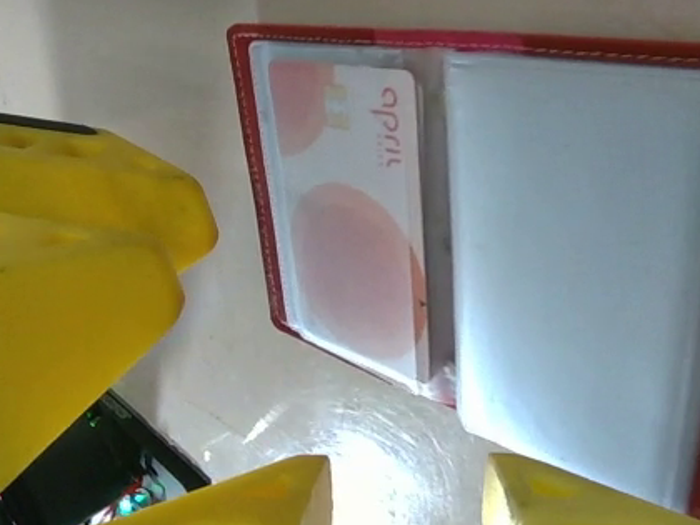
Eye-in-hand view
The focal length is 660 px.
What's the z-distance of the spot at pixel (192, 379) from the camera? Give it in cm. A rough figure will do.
Approximately 33 cm
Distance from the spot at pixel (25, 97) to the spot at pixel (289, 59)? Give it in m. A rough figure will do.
Approximately 0.24 m
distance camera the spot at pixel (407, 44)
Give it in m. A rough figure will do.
Approximately 0.15 m
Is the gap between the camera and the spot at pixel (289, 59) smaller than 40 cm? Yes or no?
Yes
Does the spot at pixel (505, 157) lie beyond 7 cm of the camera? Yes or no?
Yes
